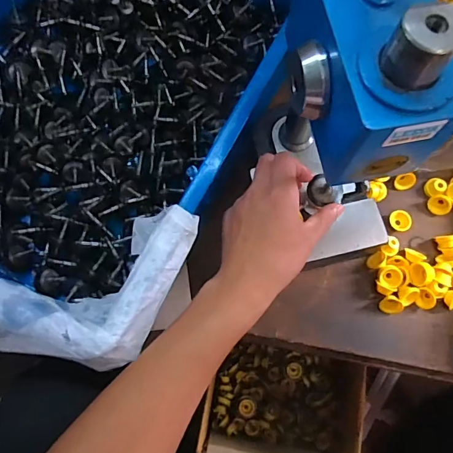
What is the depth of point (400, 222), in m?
0.480
